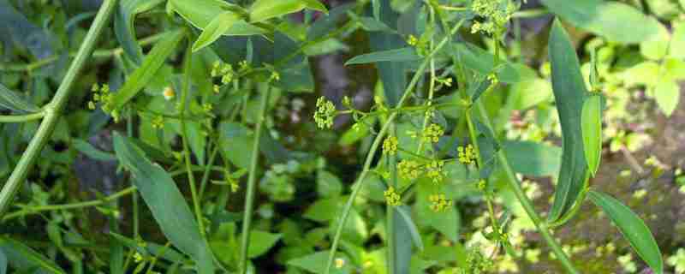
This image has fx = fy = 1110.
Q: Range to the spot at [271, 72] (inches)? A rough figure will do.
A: Depth: 16 inches.
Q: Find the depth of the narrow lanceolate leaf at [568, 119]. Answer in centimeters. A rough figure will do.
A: Somewhere near 38 centimeters.
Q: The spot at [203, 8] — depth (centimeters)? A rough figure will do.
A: The spot at [203, 8] sits about 35 centimeters away.
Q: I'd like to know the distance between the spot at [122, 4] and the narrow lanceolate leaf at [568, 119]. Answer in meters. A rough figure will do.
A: 0.15 meters or so.
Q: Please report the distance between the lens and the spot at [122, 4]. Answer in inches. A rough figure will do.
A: Roughly 15 inches from the viewpoint.
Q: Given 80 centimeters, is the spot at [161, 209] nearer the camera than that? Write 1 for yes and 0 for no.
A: 1
